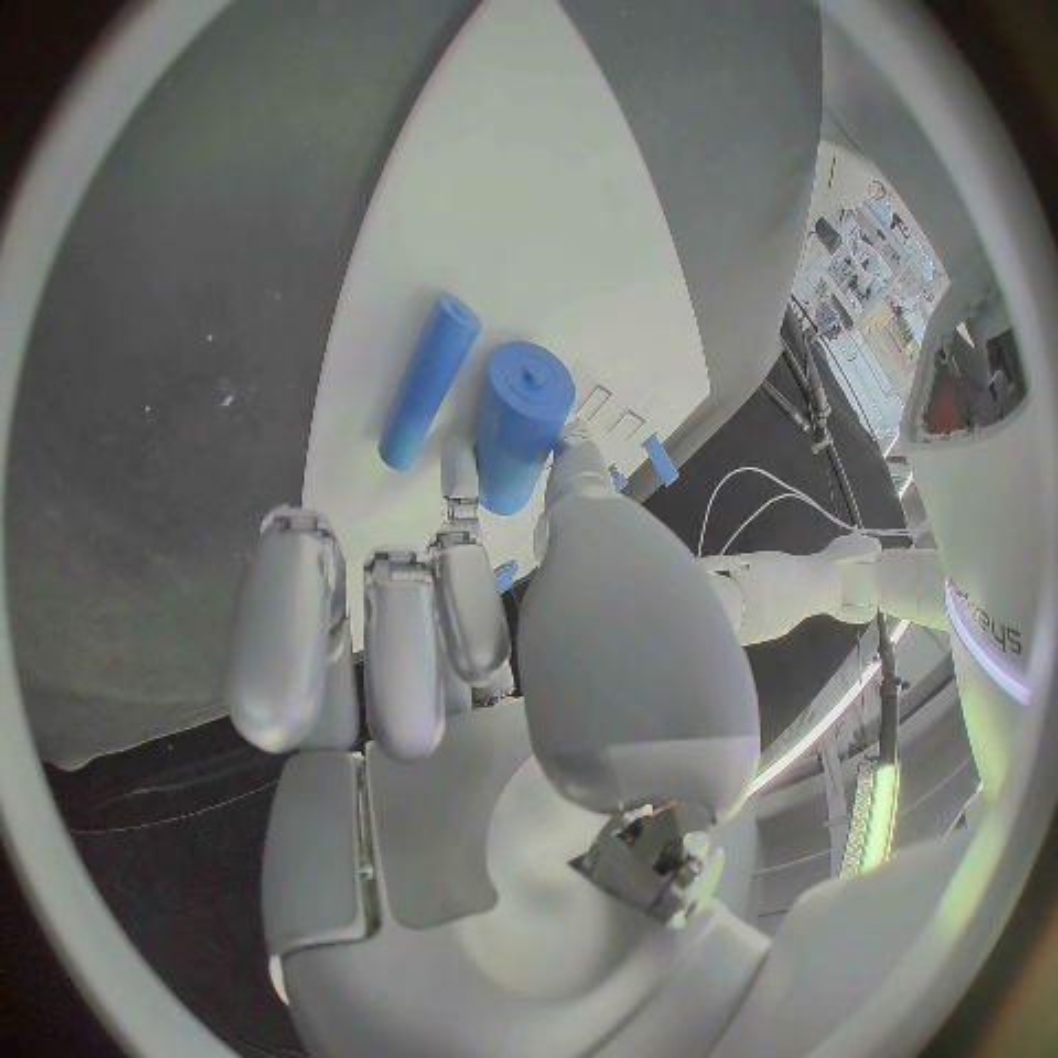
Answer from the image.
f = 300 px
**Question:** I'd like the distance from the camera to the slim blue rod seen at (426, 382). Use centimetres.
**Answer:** 7.9 centimetres

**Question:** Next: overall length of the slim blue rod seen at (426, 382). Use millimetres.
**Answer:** 49 millimetres

